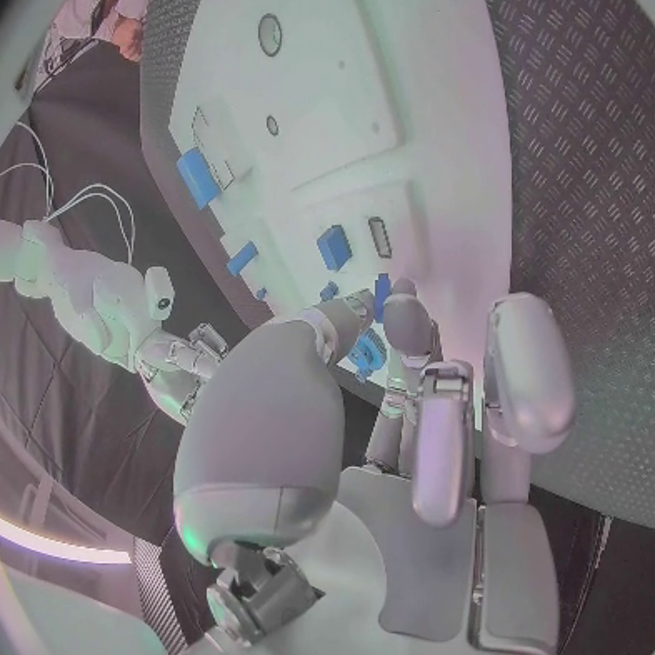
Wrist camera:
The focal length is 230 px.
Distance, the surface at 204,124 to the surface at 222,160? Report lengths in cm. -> 4
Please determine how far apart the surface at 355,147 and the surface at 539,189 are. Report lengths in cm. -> 10
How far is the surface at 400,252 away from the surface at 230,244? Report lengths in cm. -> 27
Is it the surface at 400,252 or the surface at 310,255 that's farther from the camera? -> surface at 310,255
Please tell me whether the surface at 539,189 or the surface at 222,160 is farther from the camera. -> surface at 222,160
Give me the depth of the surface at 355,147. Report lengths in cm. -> 11
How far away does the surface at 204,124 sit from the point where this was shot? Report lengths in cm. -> 16
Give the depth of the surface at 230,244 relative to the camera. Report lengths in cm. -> 31
